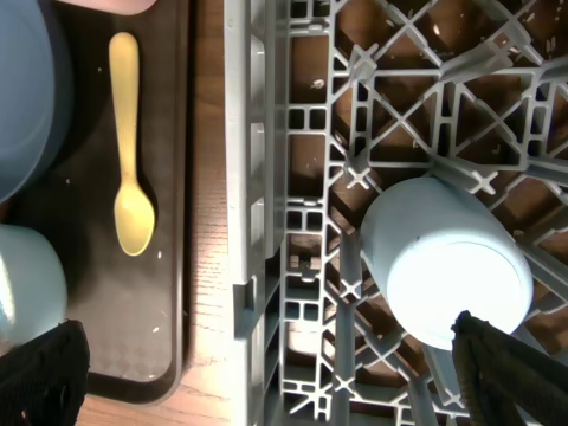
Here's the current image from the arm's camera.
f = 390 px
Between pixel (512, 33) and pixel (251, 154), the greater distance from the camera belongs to pixel (512, 33).
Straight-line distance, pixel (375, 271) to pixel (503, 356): 117mm.
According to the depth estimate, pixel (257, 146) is 192mm from the camera.
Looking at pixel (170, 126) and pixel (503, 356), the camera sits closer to pixel (503, 356).
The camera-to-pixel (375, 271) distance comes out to 196mm.
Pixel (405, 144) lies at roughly 247mm from the camera.
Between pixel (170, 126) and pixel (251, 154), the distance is 117mm.
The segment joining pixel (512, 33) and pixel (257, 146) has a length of 154mm.
